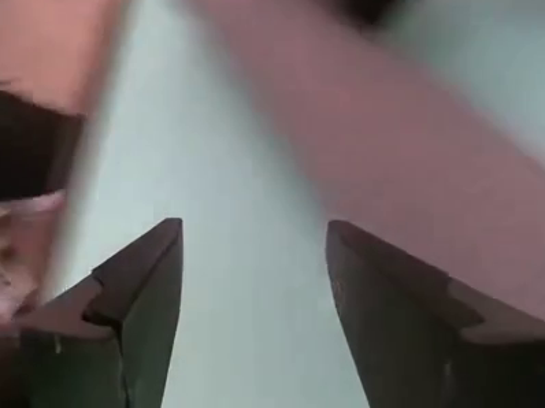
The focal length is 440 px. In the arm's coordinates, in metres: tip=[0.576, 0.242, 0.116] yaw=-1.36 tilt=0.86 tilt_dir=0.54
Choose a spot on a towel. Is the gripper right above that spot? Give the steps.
Towel: pixel (374, 175)
Going straight down, the gripper lands at: (316, 301)
Offset right in the image ~ 0.034 m
Offset up in the image ~ 0.058 m
Image right, in the arm's axes = (cos(yaw), sin(yaw)) = (cos(-1.36), sin(-1.36)) = (0.209, -0.978)
Image up, in the arm's axes = (-sin(yaw), cos(yaw)) = (0.978, 0.209)
Move = offset right * image right + offset up * image up = 0.034 * (0.209, -0.978) + 0.058 * (0.978, 0.209) = (0.064, -0.021) m
Goal = tip + move = (0.576, 0.242) + (0.064, -0.021) = (0.640, 0.221) m
Length of the move = sqrt(0.064**2 + (-0.021)**2) = 0.067 m
Lined up (within 0.02 m)? 0.067 >= 0.02, so no
